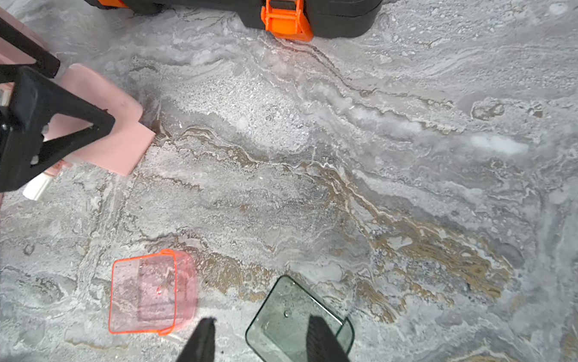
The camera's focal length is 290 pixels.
From where this photo was taken, how far away is the point at (322,258)? Round it.
22 cm
By how much does the camera's distance to the point at (209,30) exceed its distance to the point at (92,90)? Round it.
9 cm
Is the camera closer to the point at (564,105) than to the point at (45,277)? Answer yes or no.
yes
